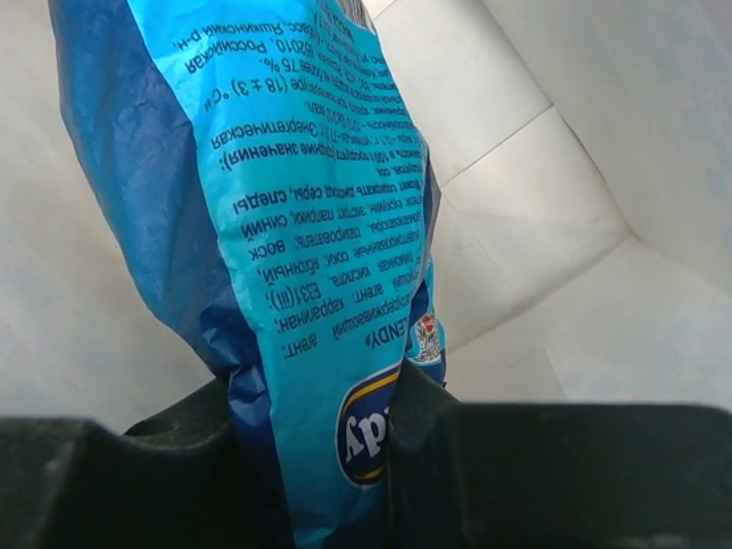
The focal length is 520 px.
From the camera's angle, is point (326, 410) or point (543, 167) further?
point (543, 167)

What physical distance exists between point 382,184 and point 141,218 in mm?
42

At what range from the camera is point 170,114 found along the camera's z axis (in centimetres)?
7.1

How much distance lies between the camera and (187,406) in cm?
8.1

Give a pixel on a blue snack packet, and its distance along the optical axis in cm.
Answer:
(289,211), 7.4 cm

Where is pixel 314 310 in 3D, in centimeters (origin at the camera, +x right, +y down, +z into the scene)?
(-0.7, 0.5, 7.6)

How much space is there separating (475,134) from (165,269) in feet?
0.81

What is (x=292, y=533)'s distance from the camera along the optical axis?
74 mm

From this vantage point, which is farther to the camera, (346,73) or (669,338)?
(669,338)

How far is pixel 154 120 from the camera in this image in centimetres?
7.2

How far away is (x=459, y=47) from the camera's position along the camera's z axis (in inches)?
10.88

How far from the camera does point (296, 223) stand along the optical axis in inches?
2.95

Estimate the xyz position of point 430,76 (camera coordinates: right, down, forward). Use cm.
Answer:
(3.5, -10.7, 28.1)

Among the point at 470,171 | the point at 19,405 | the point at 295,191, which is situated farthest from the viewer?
the point at 470,171

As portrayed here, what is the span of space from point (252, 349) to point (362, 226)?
2.9 cm

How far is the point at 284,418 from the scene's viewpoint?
0.230 feet

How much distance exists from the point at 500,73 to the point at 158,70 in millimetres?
245

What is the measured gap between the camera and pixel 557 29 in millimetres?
237
